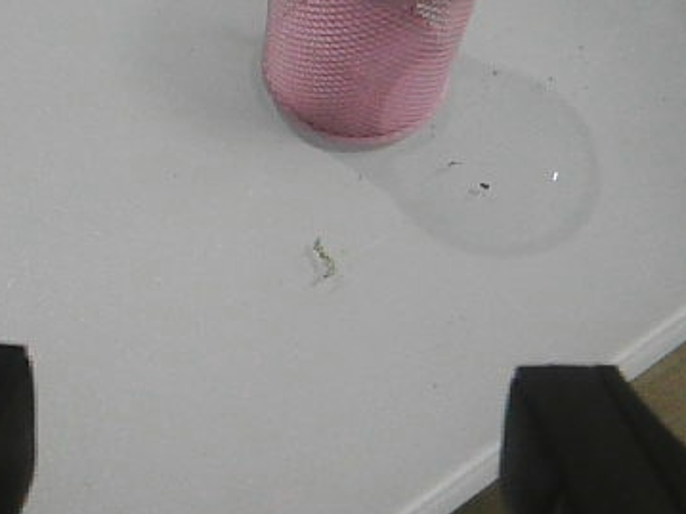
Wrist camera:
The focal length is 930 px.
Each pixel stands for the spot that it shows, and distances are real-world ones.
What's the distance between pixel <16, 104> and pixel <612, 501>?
0.345 m
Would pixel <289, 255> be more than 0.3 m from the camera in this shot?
yep
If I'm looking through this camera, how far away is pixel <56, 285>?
0.351 m
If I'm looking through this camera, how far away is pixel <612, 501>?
0.088 m
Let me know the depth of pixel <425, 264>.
0.371 m
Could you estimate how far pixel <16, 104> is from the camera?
0.382 m
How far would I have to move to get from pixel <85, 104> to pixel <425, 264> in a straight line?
0.156 m
